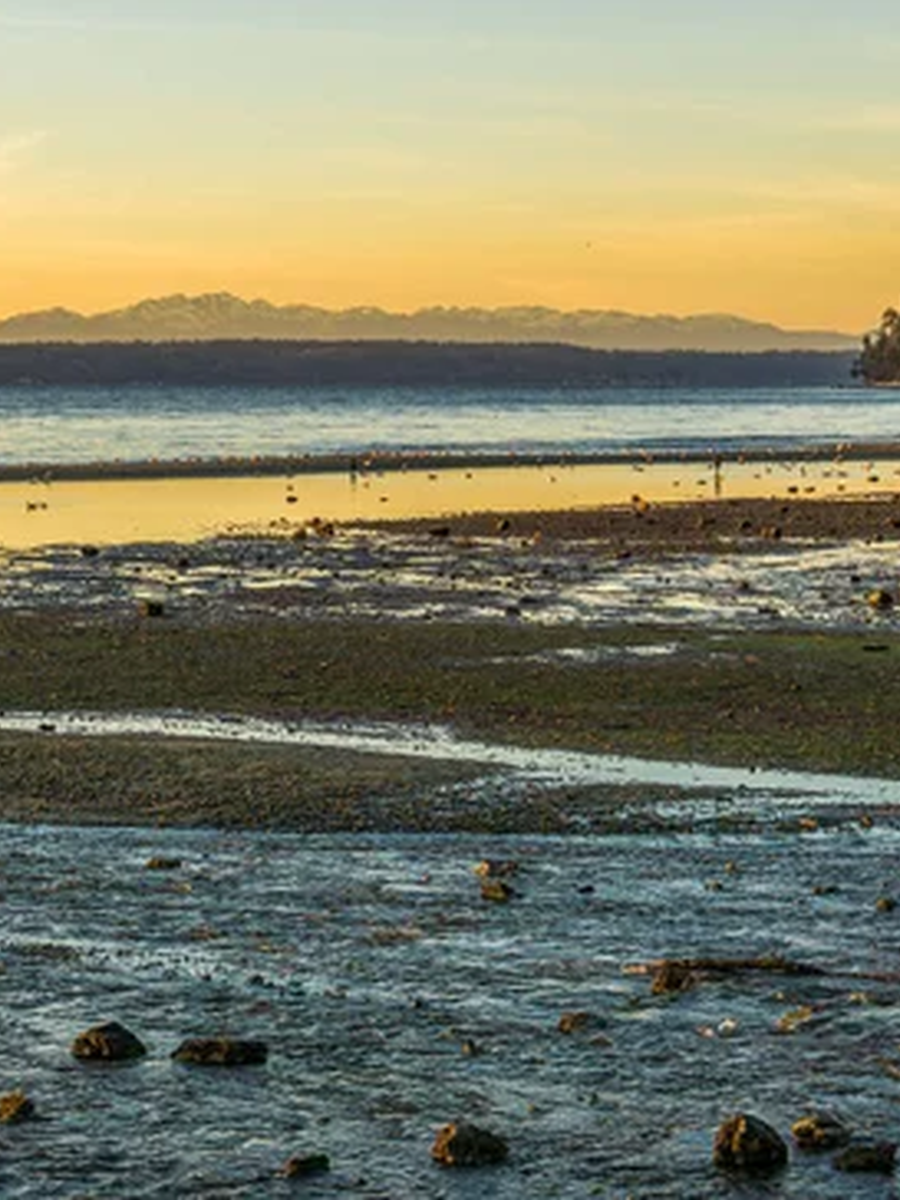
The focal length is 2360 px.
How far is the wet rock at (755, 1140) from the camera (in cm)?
1125.0
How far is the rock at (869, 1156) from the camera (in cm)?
1133.6
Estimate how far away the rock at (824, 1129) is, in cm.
1160.2
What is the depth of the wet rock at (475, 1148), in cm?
1143.8
